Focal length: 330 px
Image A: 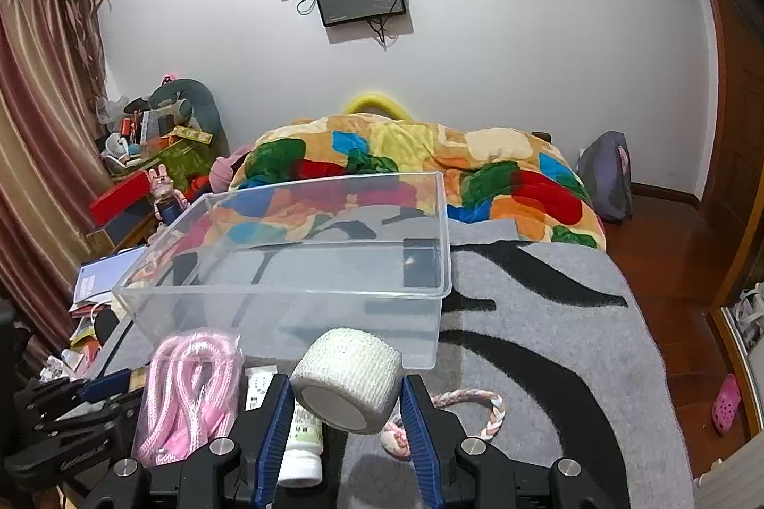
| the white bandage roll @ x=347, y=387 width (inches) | 1.4 |
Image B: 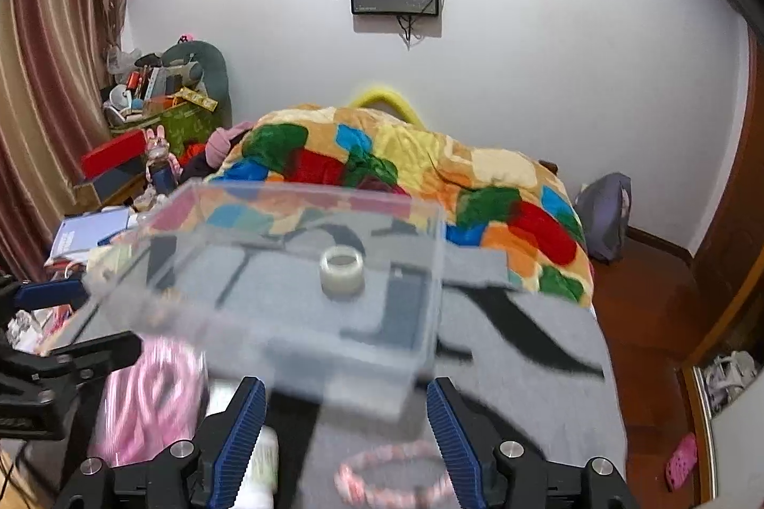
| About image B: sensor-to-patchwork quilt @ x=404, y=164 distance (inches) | 29.9 |
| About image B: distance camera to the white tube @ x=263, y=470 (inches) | 6.2 |
